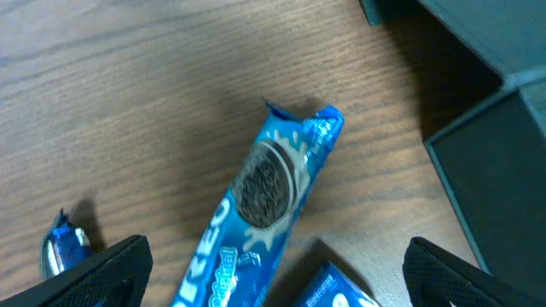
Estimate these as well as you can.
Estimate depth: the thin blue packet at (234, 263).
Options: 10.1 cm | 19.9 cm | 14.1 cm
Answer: 14.1 cm
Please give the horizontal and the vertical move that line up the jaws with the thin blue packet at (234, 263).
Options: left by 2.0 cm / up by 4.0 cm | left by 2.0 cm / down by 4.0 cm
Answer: left by 2.0 cm / down by 4.0 cm
